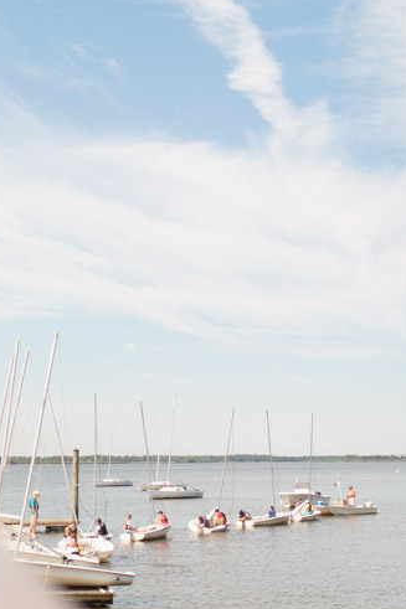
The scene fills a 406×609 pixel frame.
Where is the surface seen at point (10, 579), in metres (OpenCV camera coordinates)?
(-0.62, 0.89, 2.47)

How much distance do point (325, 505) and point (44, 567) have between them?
54.7 m

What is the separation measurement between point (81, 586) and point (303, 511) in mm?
45535

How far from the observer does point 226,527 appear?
2344 inches

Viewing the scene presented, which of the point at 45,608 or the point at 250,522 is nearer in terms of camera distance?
the point at 45,608

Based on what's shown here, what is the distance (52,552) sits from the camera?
31212mm

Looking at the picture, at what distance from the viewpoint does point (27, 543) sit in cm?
3297

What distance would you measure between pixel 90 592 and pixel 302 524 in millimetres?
44192

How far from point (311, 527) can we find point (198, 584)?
1259 inches

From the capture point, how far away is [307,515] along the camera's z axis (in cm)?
7128

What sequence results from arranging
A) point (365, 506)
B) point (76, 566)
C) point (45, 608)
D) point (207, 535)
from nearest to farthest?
point (45, 608)
point (76, 566)
point (207, 535)
point (365, 506)

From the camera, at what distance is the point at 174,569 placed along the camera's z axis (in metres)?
41.1

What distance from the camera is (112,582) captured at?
2910 centimetres

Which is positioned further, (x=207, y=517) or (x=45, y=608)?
(x=207, y=517)

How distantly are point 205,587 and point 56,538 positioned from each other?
20555mm

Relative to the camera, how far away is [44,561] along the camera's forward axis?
29.0 meters

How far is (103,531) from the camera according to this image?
137 feet

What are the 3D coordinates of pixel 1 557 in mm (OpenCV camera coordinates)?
(-753, 952, 2861)

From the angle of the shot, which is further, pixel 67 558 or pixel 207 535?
pixel 207 535

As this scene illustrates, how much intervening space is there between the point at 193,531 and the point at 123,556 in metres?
13.7

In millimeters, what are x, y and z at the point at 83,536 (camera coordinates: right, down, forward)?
(-6193, 12112, 39758)

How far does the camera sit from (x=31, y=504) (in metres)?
43.4

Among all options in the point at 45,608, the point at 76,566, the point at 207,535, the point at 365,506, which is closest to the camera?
the point at 45,608
